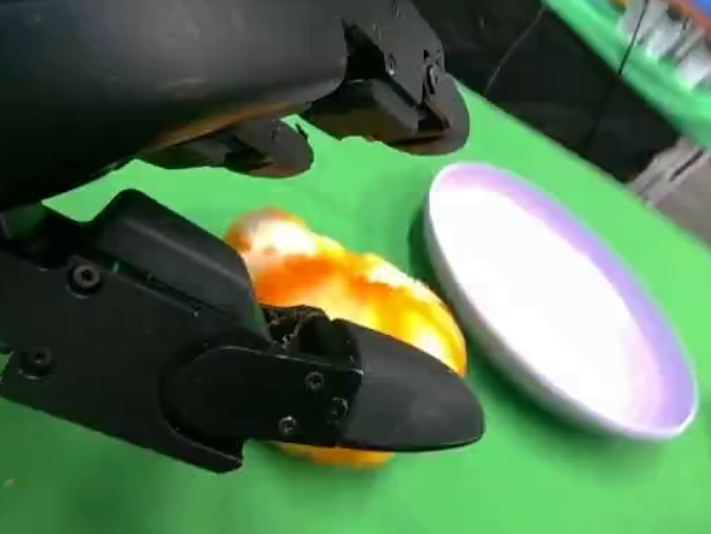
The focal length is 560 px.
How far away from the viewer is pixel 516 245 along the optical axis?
380 mm

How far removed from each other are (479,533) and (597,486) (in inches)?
3.42

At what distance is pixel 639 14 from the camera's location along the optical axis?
93.2 centimetres

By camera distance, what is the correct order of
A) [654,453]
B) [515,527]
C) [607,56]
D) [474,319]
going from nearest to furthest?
[515,527] → [474,319] → [654,453] → [607,56]

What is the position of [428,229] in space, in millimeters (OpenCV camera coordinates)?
(39, -20, 297)

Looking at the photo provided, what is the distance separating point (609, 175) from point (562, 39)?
1.004ft

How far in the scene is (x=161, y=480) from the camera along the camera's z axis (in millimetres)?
161

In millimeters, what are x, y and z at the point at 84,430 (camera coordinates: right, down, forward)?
(-76, 46, 158)

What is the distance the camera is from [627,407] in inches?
12.45

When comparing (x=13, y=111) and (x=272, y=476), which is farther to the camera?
(x=272, y=476)

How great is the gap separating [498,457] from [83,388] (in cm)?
19.9

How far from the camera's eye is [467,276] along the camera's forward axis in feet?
1.05

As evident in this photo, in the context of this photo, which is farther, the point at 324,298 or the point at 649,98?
the point at 649,98

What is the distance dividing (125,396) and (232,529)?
0.10m

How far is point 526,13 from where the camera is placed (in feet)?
2.98

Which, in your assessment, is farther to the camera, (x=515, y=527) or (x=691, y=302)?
(x=691, y=302)

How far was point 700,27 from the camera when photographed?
99.4cm

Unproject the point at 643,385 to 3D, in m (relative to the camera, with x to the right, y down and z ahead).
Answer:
(0.173, 0.071, 0.339)

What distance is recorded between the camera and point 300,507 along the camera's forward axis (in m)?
0.18

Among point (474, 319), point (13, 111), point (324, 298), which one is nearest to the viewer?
point (13, 111)

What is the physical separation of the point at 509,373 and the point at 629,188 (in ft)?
3.25

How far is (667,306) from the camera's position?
465 millimetres

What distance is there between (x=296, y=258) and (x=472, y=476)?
0.12m
